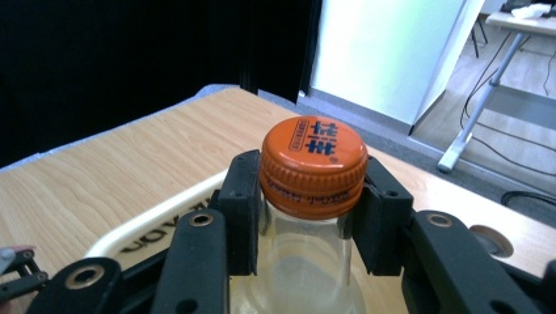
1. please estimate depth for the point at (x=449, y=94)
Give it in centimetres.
232.6 cm
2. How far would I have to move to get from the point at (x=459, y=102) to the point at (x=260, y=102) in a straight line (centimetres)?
218.2 cm
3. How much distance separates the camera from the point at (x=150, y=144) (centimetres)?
46.8 cm
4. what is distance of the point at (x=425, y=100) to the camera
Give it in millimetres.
1670 mm
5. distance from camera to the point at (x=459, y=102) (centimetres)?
221.3 cm
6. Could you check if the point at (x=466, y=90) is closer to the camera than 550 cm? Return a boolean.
True
